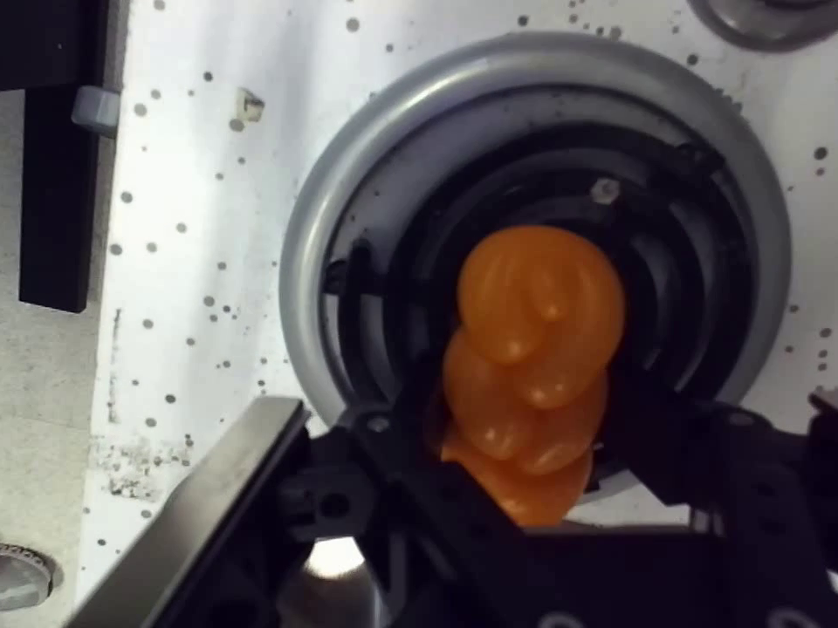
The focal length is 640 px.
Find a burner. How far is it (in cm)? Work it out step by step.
Position in the image: (545, 129)
Opposite edges: (288, 235), (784, 209)
Size in the image = √((784 - 288)² + (235 - 209)²) = 497 px
Physical size ≈ 12.7 cm
Distance = focal length × physical size / size in the image = 640 × 12.7 / 497 = 16.4 cm
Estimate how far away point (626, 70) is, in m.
0.150
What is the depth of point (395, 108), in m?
0.153
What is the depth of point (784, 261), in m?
0.168
